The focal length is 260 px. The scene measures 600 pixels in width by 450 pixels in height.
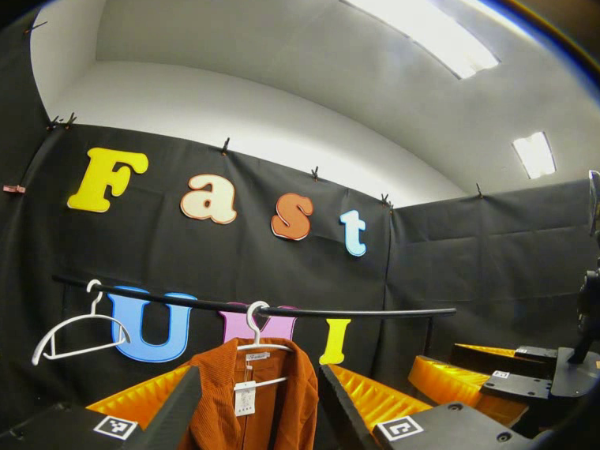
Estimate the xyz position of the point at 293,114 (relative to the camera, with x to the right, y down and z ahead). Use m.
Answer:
(-0.024, -1.074, 1.984)

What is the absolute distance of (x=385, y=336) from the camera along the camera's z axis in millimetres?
1144

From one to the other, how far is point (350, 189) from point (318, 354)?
975mm

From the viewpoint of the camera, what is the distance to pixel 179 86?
5.250ft

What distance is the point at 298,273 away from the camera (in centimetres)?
105.7

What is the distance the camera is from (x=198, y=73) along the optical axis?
175.8cm

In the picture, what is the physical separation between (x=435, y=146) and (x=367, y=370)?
8.200 ft

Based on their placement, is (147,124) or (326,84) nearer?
(147,124)

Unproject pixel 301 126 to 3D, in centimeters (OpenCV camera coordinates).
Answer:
(3.5, -92.5, 195.5)

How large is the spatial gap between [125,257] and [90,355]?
0.430m

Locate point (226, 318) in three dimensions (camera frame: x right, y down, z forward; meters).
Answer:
(-0.265, 0.388, 0.837)

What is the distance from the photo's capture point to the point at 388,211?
1.469m

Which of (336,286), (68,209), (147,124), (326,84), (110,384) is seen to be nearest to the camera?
(110,384)

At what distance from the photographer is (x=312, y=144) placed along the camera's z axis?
1888mm

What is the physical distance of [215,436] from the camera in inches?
9.58

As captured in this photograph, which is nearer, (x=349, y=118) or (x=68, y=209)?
(x=68, y=209)

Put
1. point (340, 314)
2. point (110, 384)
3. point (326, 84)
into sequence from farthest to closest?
point (326, 84)
point (110, 384)
point (340, 314)

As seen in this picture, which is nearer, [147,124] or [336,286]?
[336,286]

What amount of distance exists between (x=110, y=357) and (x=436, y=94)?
286.8 centimetres

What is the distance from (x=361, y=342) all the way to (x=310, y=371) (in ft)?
2.491

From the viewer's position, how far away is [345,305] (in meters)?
1.102

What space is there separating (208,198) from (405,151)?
2297 mm

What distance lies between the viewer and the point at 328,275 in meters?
1.117
